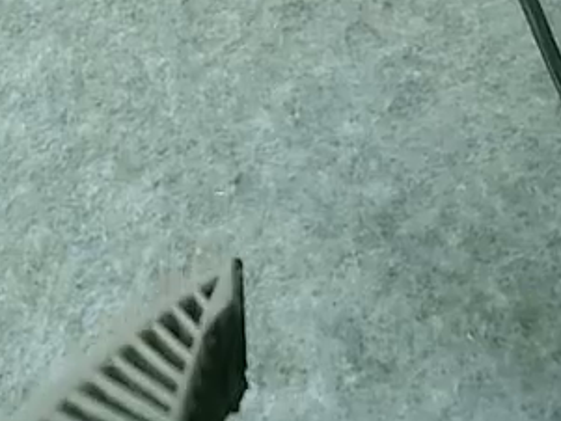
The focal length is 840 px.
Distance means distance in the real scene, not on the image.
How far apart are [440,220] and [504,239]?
0.065ft

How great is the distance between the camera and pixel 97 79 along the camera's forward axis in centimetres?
33.1

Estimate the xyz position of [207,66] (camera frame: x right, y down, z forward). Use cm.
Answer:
(-2.7, -5.3, 30.9)

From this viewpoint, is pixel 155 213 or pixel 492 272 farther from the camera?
pixel 155 213

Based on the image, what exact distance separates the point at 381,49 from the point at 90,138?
116mm

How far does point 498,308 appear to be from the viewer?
23.0 centimetres

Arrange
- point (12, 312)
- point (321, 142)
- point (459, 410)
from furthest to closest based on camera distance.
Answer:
1. point (12, 312)
2. point (321, 142)
3. point (459, 410)

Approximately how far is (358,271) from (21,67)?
7.11 inches

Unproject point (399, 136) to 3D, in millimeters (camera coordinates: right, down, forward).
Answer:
(38, -23, 263)

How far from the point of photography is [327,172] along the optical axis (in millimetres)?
270

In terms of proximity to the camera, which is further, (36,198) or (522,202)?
(36,198)

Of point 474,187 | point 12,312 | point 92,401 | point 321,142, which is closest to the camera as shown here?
point 92,401

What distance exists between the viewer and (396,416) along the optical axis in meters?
0.23

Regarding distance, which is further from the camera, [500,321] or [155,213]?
[155,213]

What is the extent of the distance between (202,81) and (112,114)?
3.8 cm

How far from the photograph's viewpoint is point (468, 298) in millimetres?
235

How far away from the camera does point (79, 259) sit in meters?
0.30

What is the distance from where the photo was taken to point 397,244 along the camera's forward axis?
9.82 inches

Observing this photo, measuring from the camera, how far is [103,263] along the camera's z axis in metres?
0.29

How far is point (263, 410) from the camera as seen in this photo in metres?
0.25

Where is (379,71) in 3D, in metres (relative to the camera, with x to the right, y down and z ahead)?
(0.033, -0.046, 0.276)

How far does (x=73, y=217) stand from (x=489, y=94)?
153 millimetres
